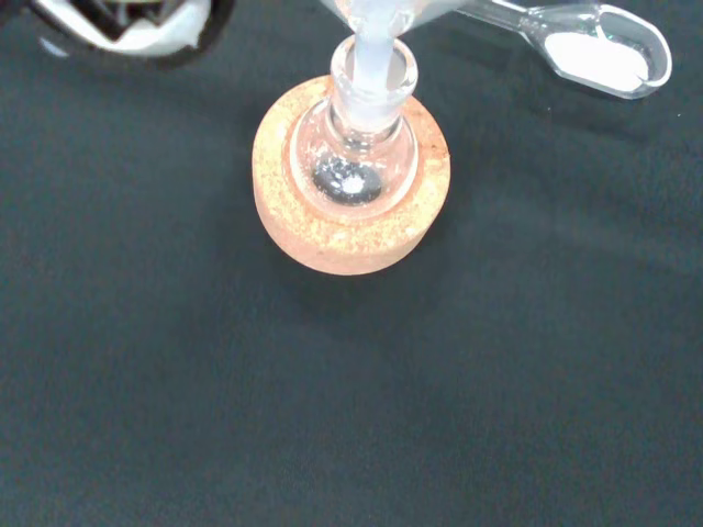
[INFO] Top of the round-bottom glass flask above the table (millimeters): 86
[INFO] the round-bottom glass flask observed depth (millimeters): 246
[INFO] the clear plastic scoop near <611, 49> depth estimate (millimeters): 322
